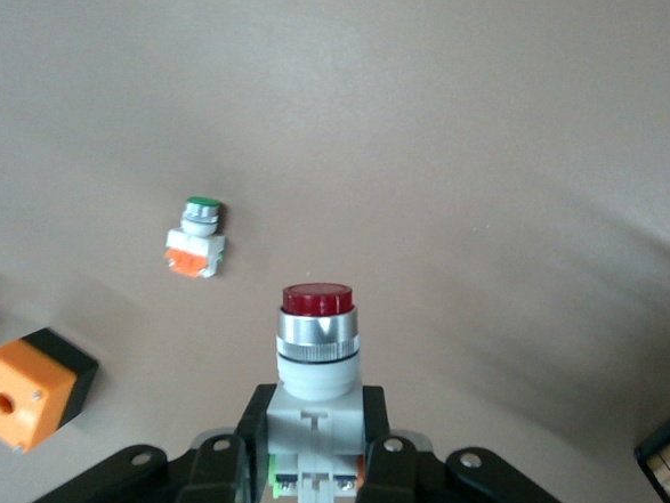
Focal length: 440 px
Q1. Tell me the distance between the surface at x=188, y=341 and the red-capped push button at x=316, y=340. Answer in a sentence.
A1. The surface at x=188, y=341 and the red-capped push button at x=316, y=340 sit about 31.3 centimetres from each other.

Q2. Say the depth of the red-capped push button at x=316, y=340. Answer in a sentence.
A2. Along the camera's viewing axis, the red-capped push button at x=316, y=340 is 13.8 centimetres out.

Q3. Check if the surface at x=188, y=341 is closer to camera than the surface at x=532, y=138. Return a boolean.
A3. False

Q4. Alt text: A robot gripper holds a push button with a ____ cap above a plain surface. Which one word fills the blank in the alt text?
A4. red

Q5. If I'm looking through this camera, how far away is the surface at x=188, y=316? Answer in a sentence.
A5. The scene depth at the surface at x=188, y=316 is 41.1 centimetres.

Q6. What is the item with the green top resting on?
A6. A plain greyish-beige surface

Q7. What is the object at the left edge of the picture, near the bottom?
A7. An orange and black box

